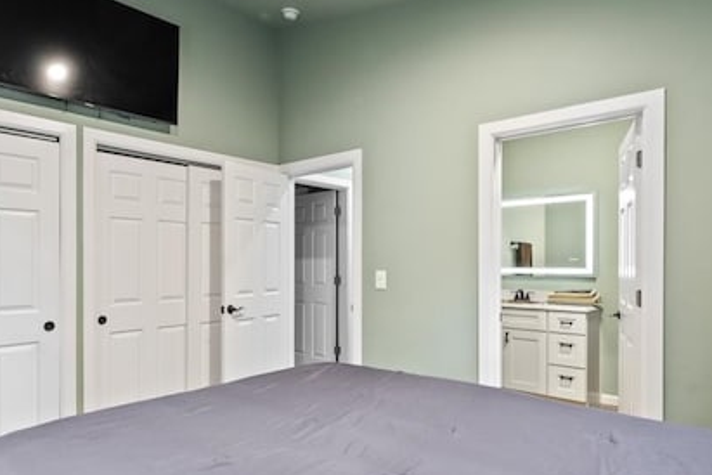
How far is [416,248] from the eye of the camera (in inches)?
137

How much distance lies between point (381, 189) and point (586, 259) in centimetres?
229

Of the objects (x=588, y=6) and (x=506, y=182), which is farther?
(x=506, y=182)

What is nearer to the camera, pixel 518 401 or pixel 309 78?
pixel 518 401

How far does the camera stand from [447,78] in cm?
341

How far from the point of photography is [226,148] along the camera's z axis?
374 centimetres

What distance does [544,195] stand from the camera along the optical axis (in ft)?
16.7

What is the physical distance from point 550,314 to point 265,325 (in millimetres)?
2371

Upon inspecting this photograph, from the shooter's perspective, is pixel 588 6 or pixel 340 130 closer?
pixel 588 6

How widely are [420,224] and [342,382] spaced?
1.68m

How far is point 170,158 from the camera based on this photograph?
338 centimetres

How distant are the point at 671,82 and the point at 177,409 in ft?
9.03

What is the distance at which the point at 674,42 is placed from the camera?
9.07 ft

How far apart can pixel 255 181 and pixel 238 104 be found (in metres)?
0.58

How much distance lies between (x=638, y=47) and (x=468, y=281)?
4.98 feet

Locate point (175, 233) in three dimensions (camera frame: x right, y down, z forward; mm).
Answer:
(-1204, -26, 3421)

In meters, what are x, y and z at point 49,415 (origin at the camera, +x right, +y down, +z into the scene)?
(-1.68, 0.97, 2.73)

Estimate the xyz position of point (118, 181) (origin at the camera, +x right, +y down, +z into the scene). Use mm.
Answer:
(-1445, -339, 3115)

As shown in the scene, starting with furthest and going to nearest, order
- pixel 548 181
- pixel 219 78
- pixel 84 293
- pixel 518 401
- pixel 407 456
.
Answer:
1. pixel 548 181
2. pixel 219 78
3. pixel 84 293
4. pixel 518 401
5. pixel 407 456

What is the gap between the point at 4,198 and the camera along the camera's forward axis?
103 inches

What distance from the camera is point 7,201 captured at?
8.62 ft

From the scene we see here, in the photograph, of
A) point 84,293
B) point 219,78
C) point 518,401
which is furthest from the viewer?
point 219,78

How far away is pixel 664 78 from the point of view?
2.78 m
